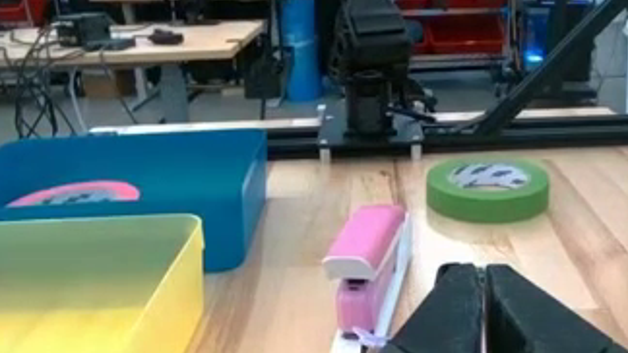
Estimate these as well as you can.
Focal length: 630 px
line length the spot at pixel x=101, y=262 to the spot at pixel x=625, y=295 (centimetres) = 37.4
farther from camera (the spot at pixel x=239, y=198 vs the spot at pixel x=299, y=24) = spot at pixel x=299, y=24
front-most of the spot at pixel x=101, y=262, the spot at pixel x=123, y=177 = spot at pixel x=101, y=262
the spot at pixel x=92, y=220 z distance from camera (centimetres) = 46.3
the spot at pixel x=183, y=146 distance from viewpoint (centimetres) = 65.5
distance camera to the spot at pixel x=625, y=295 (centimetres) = 41.8
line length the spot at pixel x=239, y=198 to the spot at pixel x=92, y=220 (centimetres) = 10.0
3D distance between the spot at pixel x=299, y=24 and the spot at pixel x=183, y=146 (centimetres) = 298.9
